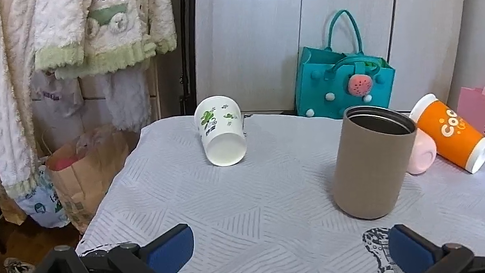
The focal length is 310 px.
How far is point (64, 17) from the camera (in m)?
0.429
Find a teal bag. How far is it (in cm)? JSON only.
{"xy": [325, 90], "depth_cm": 88.3}
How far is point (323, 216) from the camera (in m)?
0.312
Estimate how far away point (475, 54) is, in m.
1.019
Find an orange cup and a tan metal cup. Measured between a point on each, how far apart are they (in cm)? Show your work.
Orange cup: pixel (460, 144), depth ≈ 41.2 cm
Tan metal cup: pixel (376, 144), depth ≈ 26.6 cm
Offset in the image plane ≈ 18.3 cm
Depth offset = 41.2 - 26.6 = 14.6 cm
Straight-line distance = √(offset in the image plane² + depth offset²) = √(18.3² + 14.6²) = 23.4 cm
